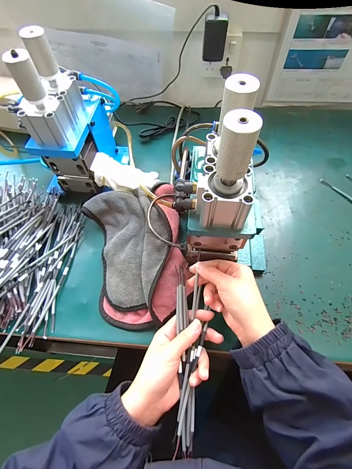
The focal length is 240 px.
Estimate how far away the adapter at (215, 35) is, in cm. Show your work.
Endpoints: (219, 14), (214, 62)
Physical size ≈ 10.2 cm
Size in pixels = √((219 − 214)² + (62 − 14)²) = 48 px
Distance from the camera = focal length × physical size ÷ size in pixels = 240 × 10.2 ÷ 48 = 51.0 cm
